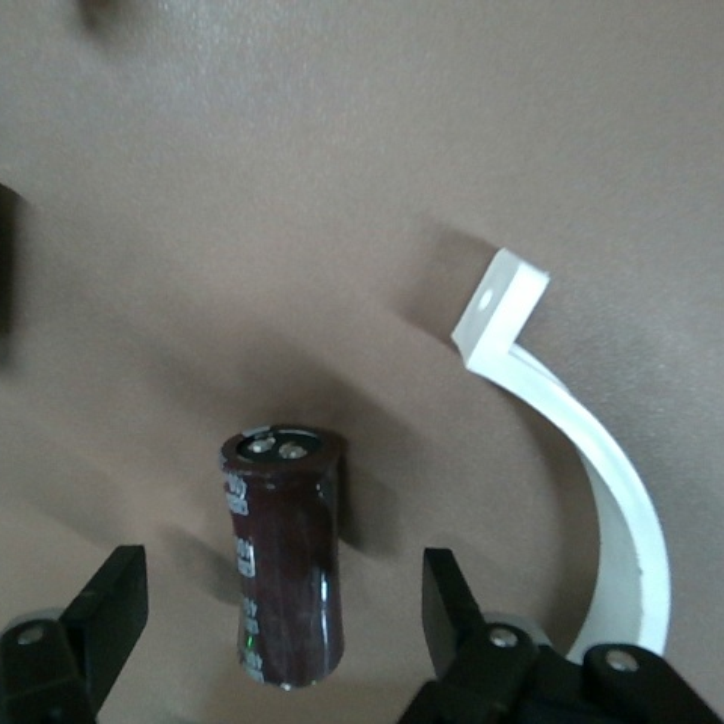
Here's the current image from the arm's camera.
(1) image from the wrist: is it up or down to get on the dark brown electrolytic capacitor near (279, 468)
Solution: up
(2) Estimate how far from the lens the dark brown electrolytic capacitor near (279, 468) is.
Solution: 135 millimeters
